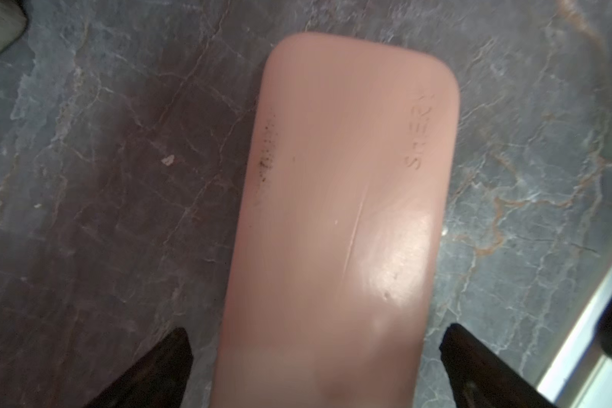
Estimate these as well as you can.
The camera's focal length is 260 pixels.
Distance the end effector must still advance to draw level with the pale pink case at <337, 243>? About 0.9 centimetres
Which direction and how far sideways to align the fingertips with the pale pink case? Right 0.7 centimetres
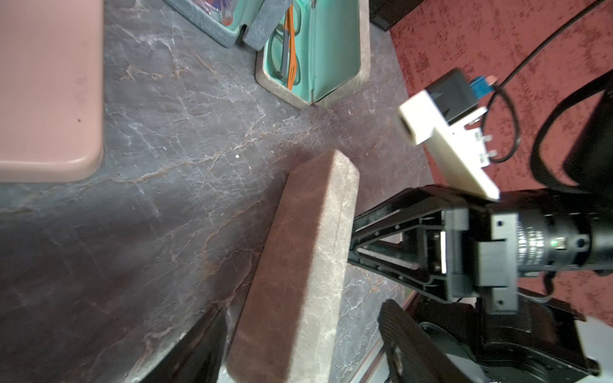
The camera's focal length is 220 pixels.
Distance the end effector must still advance to draw level with the case at <330, 23>? About 24.1 centimetres
Which direction and how far sideways to align the fingertips with the case at <330, 23>? Right 3.1 centimetres
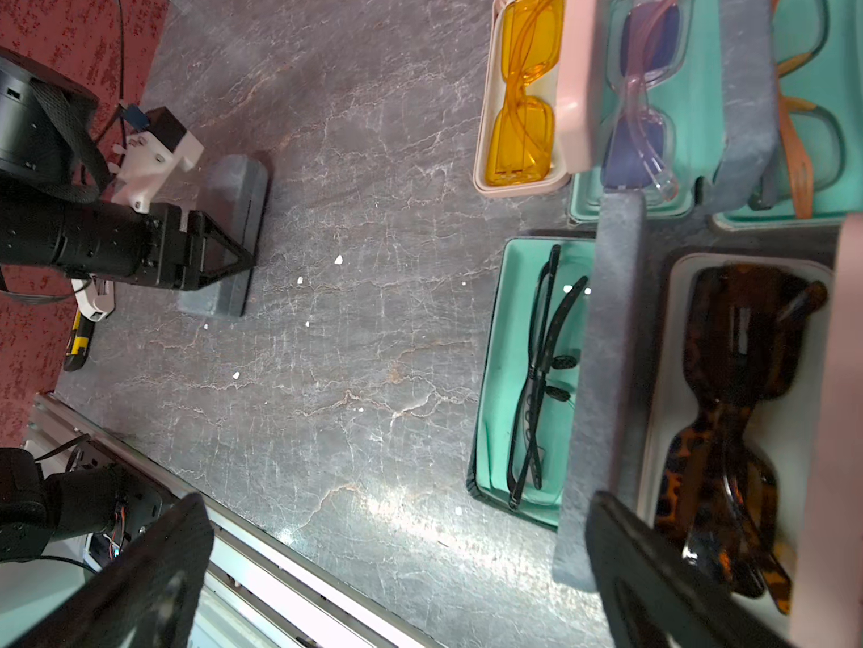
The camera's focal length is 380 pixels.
Distance the end effector must still advance to draw level with the lid at <569, 88>? About 15.2 centimetres
Which direction and how far sideways to align the fingertips with the lid at <569, 88>? Right 8.5 centimetres
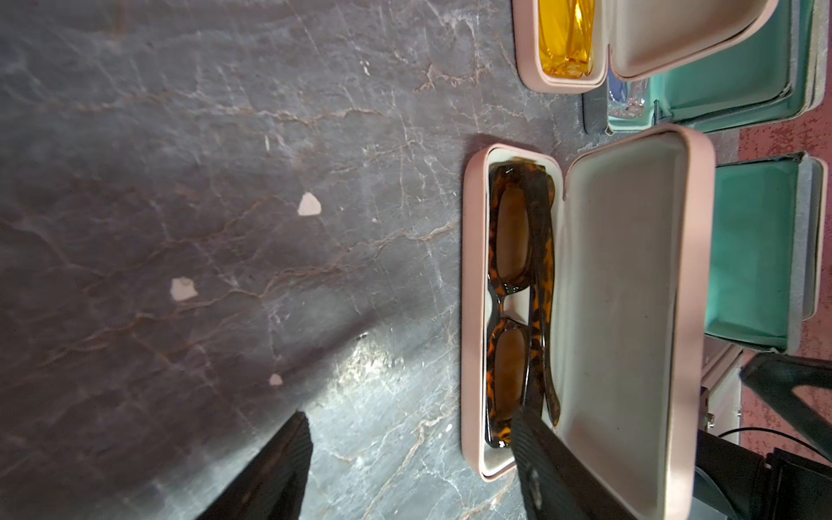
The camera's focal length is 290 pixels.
Distance the end effector must still advance to draw level with the case at <651, 37>? About 14.3 centimetres
Which direction and how far sideways to align the fingertips with the case at <651, 37>? Right 13.9 centimetres
